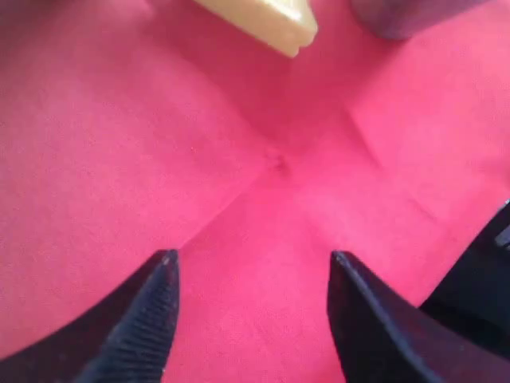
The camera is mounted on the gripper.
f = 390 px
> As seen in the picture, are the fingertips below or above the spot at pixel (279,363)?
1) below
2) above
2
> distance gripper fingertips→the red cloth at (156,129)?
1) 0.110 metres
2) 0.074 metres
1
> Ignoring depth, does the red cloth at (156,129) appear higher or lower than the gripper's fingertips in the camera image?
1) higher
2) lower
1
